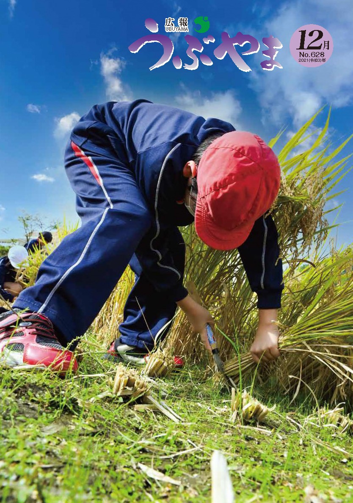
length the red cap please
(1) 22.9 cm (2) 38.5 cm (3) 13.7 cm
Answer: 1
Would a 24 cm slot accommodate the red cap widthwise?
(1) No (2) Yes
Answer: 2
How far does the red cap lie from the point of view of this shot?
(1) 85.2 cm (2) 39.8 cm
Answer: 1
